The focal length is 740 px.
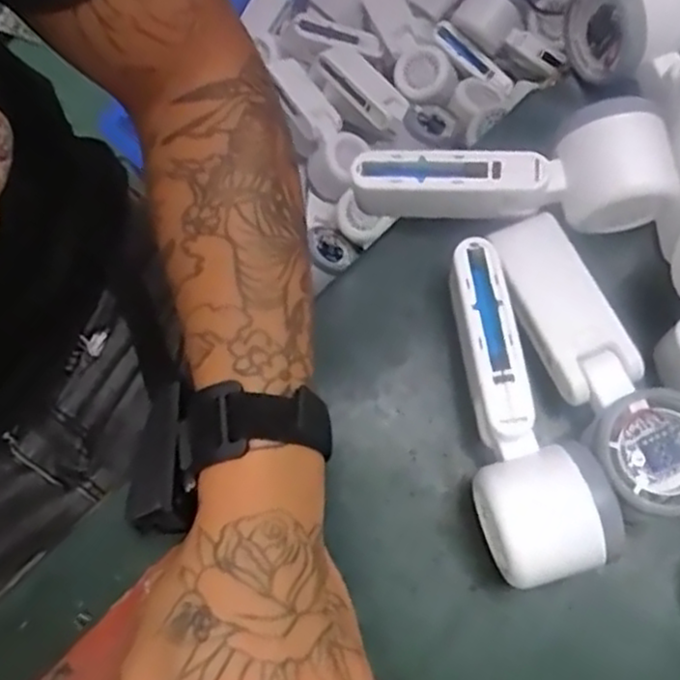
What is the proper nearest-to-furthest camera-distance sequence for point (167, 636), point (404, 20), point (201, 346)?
1. point (167, 636)
2. point (201, 346)
3. point (404, 20)

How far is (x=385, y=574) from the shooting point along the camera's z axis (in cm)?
37.1

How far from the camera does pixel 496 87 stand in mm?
729

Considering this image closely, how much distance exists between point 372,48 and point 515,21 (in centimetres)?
14.6

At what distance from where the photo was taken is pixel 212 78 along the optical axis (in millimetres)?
361

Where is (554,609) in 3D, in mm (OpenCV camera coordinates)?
(108, 135, 369)

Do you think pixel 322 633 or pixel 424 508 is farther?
pixel 424 508

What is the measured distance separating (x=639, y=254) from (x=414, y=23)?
440mm

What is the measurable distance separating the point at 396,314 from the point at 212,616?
0.194 m

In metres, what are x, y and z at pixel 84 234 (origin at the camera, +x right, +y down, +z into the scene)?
(-0.175, -0.072, 0.504)

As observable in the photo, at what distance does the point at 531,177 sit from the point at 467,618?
0.226 meters

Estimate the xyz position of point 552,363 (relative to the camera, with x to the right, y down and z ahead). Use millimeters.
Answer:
(107, 12, 371)

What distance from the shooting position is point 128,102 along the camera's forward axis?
38.2cm

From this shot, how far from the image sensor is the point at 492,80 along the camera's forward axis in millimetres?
739

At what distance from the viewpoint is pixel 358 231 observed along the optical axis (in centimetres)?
72.0

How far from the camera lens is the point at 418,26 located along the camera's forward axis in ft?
2.477

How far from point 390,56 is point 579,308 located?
0.478m

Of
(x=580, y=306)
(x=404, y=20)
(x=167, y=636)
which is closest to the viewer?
(x=167, y=636)

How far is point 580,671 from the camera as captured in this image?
1.181 ft

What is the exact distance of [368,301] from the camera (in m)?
0.418

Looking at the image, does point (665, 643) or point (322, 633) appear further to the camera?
point (665, 643)

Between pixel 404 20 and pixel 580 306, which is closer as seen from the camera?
pixel 580 306

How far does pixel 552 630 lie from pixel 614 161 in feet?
0.783
